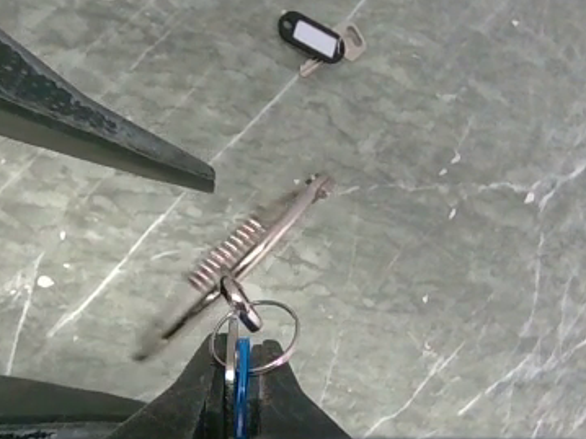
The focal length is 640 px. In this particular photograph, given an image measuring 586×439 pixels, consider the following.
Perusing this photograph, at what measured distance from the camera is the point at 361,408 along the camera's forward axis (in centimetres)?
45.6

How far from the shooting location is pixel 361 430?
45.7 cm

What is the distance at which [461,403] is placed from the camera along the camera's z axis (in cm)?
49.4

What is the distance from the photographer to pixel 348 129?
0.45 meters

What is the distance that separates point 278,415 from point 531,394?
1.580 ft

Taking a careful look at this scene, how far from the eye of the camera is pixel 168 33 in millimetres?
396

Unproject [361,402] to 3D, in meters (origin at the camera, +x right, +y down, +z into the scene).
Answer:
(0.049, 0.132, 0.456)

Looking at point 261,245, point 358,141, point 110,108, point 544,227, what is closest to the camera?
point 110,108

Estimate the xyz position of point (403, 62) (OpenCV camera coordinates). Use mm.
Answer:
(78, -109, 464)

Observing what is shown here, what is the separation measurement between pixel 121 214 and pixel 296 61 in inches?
5.99

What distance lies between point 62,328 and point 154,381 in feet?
0.21

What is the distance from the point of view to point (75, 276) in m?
0.37

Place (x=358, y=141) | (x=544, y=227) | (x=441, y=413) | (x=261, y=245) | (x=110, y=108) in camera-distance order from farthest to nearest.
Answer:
(x=544, y=227) > (x=441, y=413) > (x=358, y=141) > (x=261, y=245) > (x=110, y=108)

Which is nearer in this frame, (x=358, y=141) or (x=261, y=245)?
(x=261, y=245)

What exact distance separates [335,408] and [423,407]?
7.6 centimetres

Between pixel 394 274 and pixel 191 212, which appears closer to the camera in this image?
pixel 191 212

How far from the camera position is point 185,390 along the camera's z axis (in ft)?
0.34

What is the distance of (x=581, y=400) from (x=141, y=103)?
437 mm

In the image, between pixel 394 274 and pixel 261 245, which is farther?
pixel 394 274

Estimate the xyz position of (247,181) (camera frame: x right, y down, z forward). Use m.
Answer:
(-0.030, -0.024, 0.418)

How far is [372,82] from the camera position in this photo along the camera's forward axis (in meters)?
0.45

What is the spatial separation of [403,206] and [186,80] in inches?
6.95

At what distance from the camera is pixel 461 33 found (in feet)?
1.59
